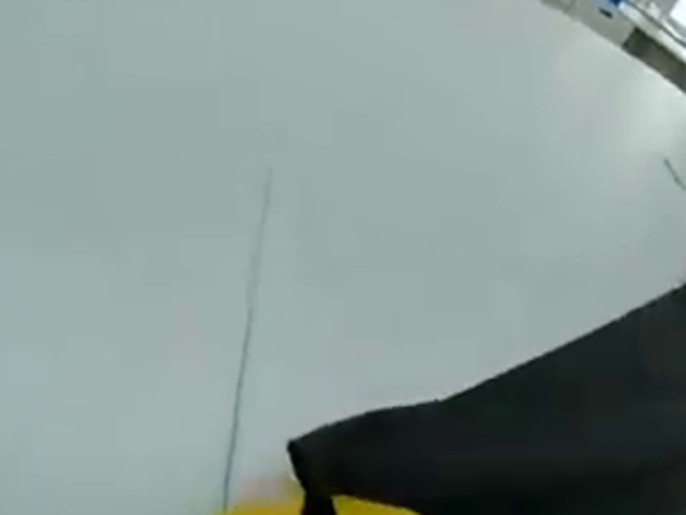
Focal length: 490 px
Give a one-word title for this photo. Line
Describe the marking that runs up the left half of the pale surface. A thin, slightly wavy dark line runs up it and fades towards the top.
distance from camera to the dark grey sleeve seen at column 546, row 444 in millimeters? 177 millimetres
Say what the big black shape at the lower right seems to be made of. Possibly fabric or matte plastic
